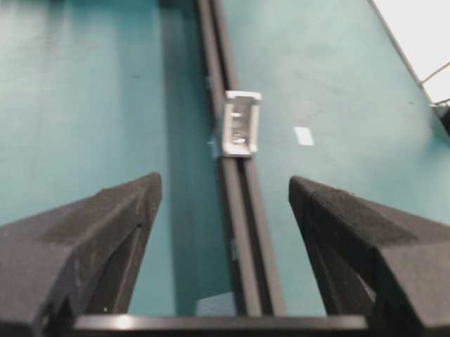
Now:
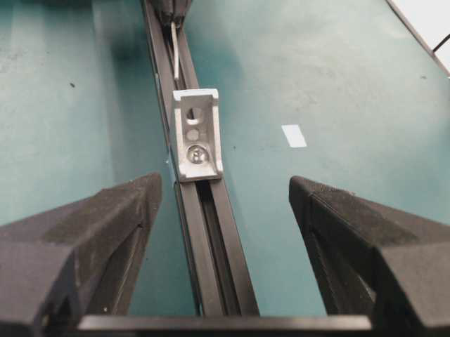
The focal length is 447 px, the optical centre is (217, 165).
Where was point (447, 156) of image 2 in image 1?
[421, 165]
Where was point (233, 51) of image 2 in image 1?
[260, 63]
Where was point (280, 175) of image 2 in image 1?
[291, 165]
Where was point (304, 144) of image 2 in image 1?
[312, 144]
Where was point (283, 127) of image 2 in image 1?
[296, 128]
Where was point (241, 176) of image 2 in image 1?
[262, 161]
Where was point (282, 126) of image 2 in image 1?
[295, 128]
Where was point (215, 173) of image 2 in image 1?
[249, 152]
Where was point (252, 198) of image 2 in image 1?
[269, 178]
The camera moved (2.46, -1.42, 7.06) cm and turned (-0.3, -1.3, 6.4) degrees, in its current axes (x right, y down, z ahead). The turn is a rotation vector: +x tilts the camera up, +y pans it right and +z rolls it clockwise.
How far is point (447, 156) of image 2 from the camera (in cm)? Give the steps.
Same point in image 1: (421, 165)
Lens distortion: small
With the camera's turn undone = (421, 165) rotated by (0.3, 1.3, -6.4) degrees = (432, 139)
Disparity in y = 139 - 156 = -17 px
Pixels from centre = 139 - 165 = -26 px
Depth = (focal length * move down - pixels from centre * move ahead) / disparity = (447 * (-1.42) - (-26) * 7.06) / (-17) = (-634.74 - (-183.56)) / (-17) = -451.18 / (-17) = 26.5 cm
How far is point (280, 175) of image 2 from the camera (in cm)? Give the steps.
Same point in image 1: (291, 165)
Lens distortion: small
With the camera's turn undone = (291, 165) rotated by (0.3, 1.3, -6.4) degrees = (301, 154)
Disparity in x = 301 - 280 = 21 px
Pixels from centre = 301 - 217 = 84 px
Depth = (focal length * move right - pixels from centre * move ahead) / disparity = (447 * 2.46 - 84 * 7.06) / 21 = (1099.62 - 593.04) / 21 = 506.58 / 21 = 24.1 cm
